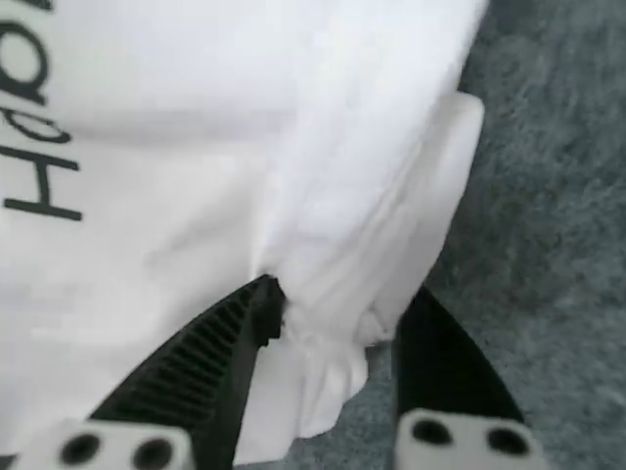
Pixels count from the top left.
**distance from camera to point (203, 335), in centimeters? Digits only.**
10

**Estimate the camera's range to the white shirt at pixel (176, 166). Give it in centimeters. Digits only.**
11

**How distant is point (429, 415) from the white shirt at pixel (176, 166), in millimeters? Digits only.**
79

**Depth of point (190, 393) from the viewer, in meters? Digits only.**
0.09

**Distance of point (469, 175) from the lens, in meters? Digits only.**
0.11

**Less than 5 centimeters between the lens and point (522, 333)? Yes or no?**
No

